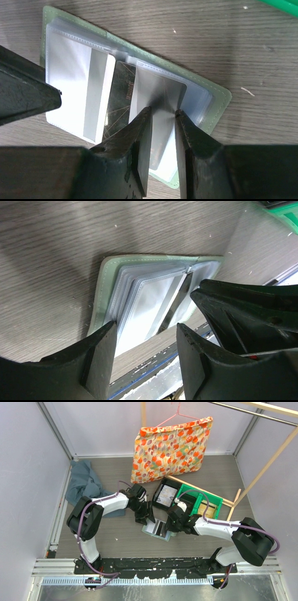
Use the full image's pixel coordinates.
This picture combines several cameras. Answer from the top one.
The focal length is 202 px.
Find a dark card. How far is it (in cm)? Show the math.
Position in the image: (122, 91)
Endpoints: (108, 100), (130, 104)
Size in the image = √((130 − 108)² + (104 − 100)²) = 22 px
True size ≈ 1.8 cm
Depth = focal length × true size ÷ size in the image = 202 × 1.8 ÷ 22 = 16.5 cm
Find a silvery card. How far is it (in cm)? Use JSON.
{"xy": [160, 87], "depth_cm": 14.6}
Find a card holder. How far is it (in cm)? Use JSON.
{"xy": [214, 100], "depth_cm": 14.1}
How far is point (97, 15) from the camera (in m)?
0.151
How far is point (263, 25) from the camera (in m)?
0.113
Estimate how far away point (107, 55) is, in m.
0.150
